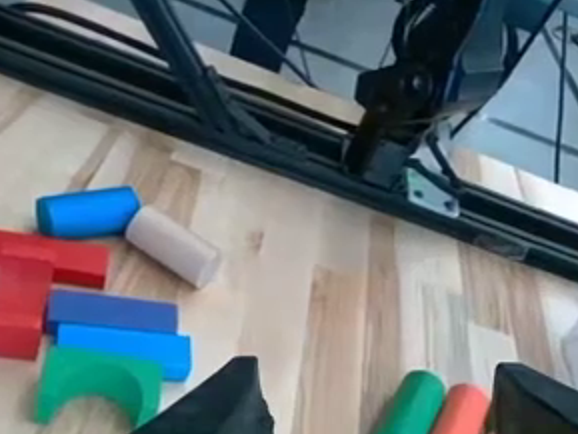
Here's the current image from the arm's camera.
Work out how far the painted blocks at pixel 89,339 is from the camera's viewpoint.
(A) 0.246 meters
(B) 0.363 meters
B

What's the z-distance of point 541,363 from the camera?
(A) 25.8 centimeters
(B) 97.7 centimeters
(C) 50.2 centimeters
C

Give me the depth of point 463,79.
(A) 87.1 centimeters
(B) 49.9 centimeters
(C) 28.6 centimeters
B

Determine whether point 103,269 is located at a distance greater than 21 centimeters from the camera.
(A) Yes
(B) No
A

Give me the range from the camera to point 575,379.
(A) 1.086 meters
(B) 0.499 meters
B

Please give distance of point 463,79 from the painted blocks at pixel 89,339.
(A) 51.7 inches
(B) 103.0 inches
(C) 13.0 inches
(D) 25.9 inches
C

